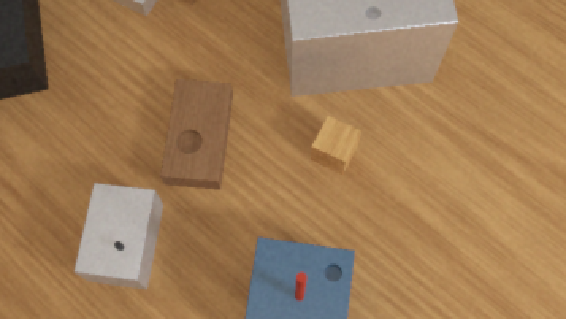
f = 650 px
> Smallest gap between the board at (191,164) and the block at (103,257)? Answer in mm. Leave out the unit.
15
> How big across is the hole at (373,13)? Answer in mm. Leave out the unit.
10
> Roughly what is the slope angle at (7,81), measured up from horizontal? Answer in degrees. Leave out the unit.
90
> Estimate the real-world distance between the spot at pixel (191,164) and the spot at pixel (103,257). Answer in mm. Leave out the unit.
89
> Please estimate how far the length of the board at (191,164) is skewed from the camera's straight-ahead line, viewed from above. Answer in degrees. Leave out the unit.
6
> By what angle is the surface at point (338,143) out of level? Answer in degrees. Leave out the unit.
0
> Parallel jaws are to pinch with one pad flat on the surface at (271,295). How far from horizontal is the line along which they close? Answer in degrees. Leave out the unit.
90
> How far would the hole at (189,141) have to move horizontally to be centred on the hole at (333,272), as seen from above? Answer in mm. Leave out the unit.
139
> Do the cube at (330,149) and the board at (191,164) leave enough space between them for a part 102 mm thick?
no
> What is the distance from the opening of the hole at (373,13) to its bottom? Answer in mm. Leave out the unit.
6
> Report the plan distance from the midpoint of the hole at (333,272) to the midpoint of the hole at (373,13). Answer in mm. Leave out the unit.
163
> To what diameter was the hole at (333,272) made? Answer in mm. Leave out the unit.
11
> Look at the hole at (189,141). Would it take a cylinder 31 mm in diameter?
no
